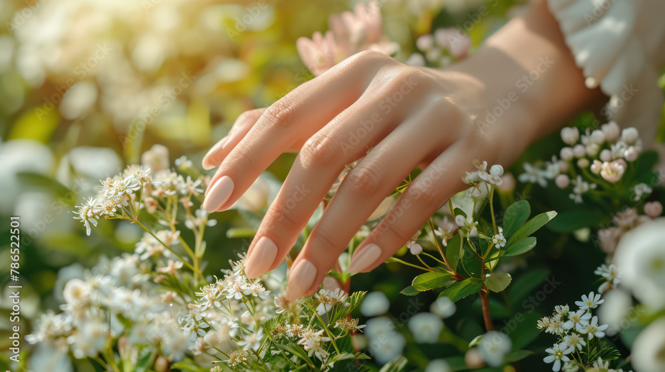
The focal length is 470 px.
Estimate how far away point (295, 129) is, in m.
0.198
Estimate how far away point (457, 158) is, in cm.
18.9
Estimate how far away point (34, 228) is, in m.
0.258
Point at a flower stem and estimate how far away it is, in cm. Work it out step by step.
Position in the image: (486, 308)
Edge pixels: (483, 284), (489, 331)
Size in pixels = √((489 − 483)² + (331 − 284)²) = 47 px
Real size ≈ 1.7 cm
Distance = focal length × real size ÷ size in pixels = 470 × 1.7 ÷ 47 = 17.0 cm
